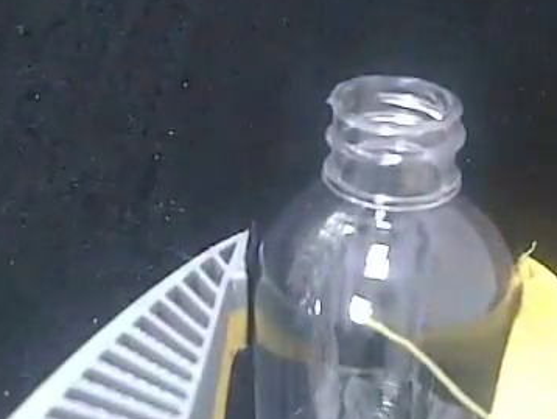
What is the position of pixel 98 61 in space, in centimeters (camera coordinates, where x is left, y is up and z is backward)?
(4.6, 3.8, -18.3)

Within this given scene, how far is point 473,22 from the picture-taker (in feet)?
0.622

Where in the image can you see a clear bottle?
[388,307]

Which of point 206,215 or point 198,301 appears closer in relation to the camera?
point 198,301

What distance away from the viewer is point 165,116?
18.3cm

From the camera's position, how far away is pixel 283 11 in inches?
7.36

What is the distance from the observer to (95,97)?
18.2 cm

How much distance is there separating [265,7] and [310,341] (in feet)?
0.349

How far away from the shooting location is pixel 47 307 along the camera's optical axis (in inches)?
6.97

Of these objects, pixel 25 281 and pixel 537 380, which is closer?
pixel 537 380

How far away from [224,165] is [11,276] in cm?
5.6

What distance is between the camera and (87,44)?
0.602 ft

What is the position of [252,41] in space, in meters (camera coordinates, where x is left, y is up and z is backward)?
(0.007, 0.045, -0.186)

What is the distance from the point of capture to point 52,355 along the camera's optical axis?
17.6cm

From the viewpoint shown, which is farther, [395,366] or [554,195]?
[554,195]

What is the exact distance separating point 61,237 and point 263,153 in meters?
0.053

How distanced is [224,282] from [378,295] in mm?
27

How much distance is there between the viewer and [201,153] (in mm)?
182
